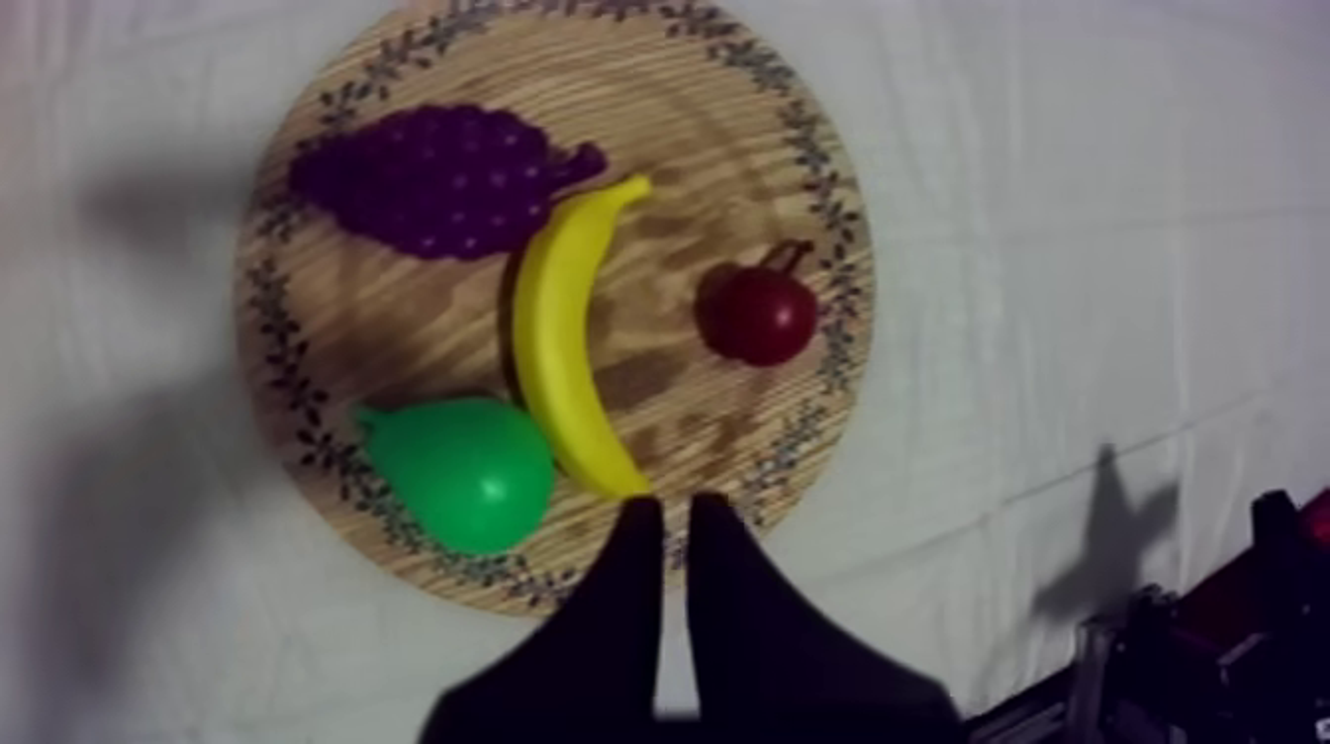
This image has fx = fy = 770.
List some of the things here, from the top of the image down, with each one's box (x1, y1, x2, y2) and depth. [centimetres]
1. round wooden plate: [236, 0, 873, 613], 38.5 cm
2. purple grape bunch: [289, 105, 608, 261], 30.2 cm
3. yellow banana: [513, 176, 651, 499], 33.3 cm
4. red cherry: [699, 243, 819, 368], 35.4 cm

